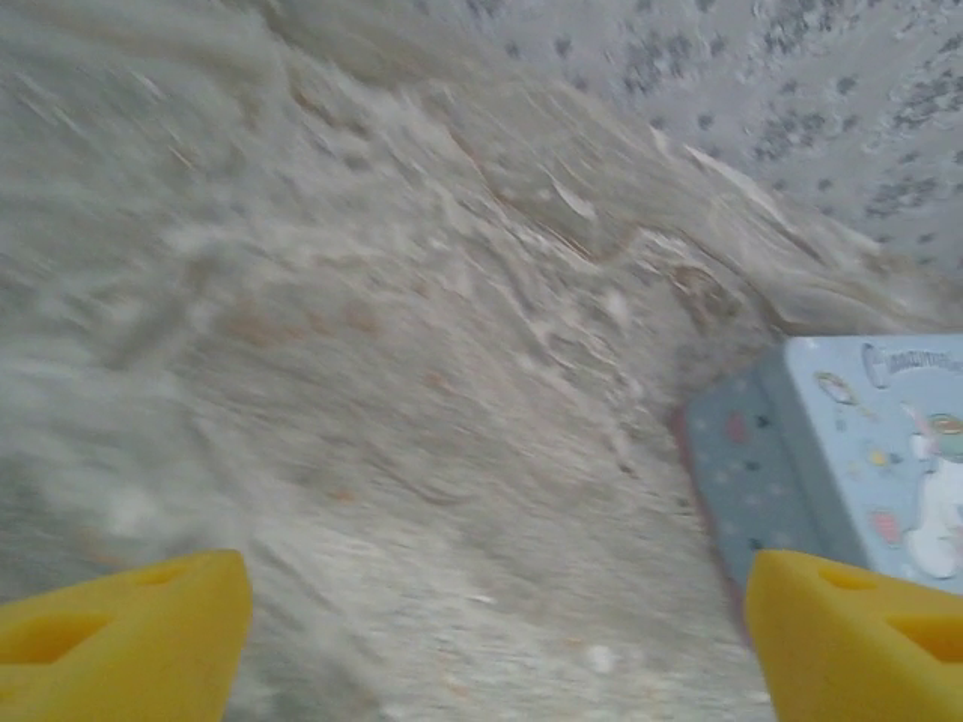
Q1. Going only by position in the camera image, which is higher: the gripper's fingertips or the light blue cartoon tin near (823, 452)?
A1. the light blue cartoon tin near (823, 452)

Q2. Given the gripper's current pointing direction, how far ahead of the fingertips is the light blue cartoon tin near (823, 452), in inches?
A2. 4.3 in

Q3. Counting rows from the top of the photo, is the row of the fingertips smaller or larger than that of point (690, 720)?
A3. smaller

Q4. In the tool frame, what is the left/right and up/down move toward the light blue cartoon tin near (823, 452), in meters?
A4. right by 0.122 m, then down by 0.051 m

